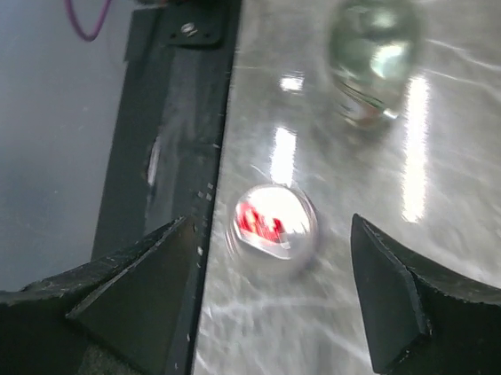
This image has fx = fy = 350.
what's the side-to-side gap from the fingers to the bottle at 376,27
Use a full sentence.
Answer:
Lining my fingers up with the bottle at 376,27 takes a sideways move of 57 millimeters right.
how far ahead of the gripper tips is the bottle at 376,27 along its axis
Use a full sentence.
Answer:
The axial distance from the jaws to the bottle at 376,27 is 109 millimeters.
